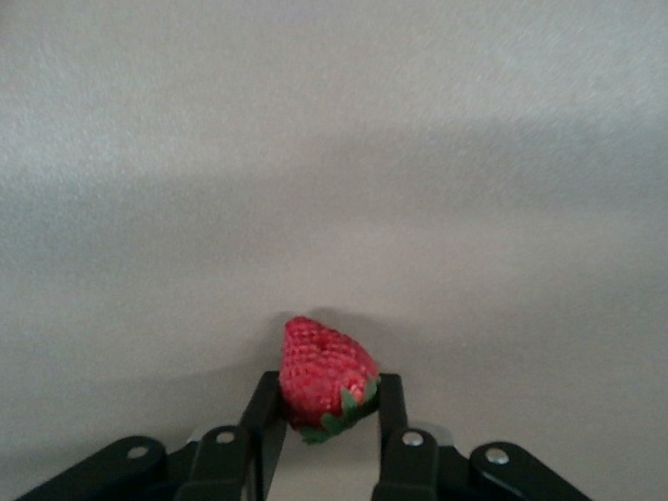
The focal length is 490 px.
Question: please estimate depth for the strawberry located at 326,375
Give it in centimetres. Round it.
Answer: 14 centimetres

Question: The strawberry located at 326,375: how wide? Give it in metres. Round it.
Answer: 0.03 metres

